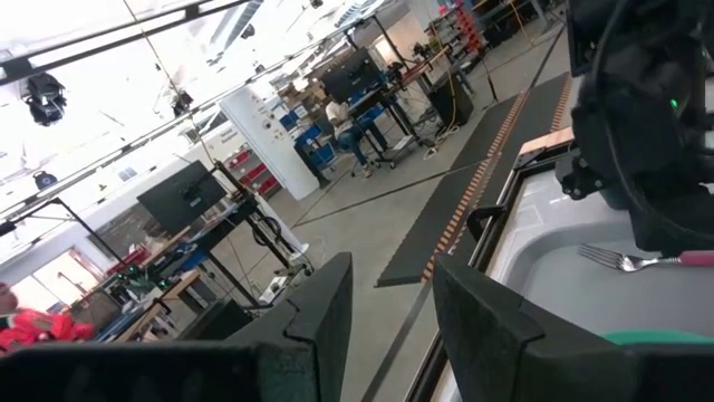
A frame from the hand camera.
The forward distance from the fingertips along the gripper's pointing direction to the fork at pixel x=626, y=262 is 283mm.
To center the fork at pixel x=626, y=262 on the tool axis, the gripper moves 306mm to the right and 156mm down.
